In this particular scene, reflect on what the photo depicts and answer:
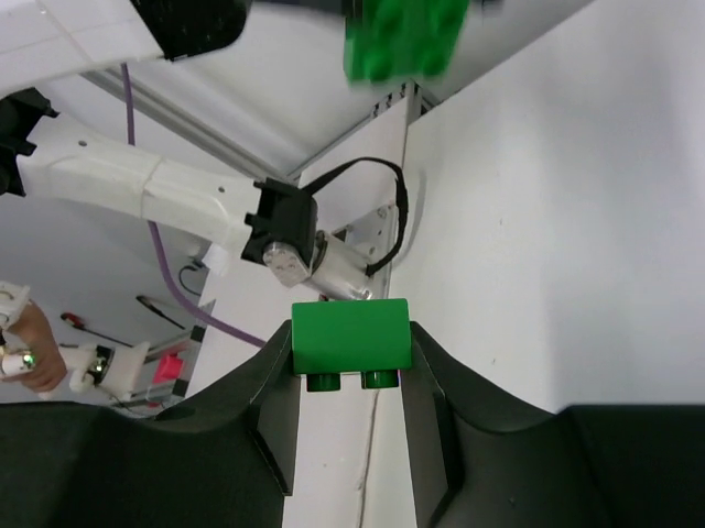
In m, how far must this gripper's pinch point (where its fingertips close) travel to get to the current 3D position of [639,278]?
0.24

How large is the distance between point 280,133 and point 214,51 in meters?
0.55

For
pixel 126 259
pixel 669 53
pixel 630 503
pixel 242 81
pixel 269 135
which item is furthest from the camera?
pixel 126 259

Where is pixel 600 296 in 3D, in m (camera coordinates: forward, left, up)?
(0.307, -0.172, -0.019)

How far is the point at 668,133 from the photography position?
32.0 centimetres

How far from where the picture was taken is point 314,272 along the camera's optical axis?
1.526 feet

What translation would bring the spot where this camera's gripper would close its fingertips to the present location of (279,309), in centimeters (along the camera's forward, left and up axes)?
(51.7, 12.2, -4.0)

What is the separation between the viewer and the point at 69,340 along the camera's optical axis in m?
2.00

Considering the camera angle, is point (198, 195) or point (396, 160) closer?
point (198, 195)

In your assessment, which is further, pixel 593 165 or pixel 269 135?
pixel 269 135

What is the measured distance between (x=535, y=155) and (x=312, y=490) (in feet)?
1.31

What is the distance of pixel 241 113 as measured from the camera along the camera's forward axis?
76.5cm

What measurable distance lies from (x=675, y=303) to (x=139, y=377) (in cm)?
105.7

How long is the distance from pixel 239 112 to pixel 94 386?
2.382ft

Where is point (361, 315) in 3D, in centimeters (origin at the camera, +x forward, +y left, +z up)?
(11.9, 0.0, -1.3)

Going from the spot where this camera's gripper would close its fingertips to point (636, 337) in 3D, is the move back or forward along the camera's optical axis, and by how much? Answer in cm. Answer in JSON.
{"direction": "forward", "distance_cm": 13.1}

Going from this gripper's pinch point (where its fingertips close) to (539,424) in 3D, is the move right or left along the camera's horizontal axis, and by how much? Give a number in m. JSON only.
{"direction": "right", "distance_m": 0.020}

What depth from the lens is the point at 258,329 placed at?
2.268 ft

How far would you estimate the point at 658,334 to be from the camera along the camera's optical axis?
27.0 cm

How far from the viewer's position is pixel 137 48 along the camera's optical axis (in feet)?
0.87

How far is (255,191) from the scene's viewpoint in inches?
16.62

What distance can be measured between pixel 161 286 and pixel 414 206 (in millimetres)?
1378

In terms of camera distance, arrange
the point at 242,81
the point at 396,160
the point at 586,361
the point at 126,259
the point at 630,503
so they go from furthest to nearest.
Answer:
1. the point at 126,259
2. the point at 242,81
3. the point at 396,160
4. the point at 586,361
5. the point at 630,503

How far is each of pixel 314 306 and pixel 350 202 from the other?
0.52 m

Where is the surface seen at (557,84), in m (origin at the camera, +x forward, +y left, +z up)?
(0.427, -0.196, 0.184)

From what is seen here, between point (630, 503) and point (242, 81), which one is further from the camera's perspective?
point (242, 81)

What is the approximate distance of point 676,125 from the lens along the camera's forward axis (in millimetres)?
318
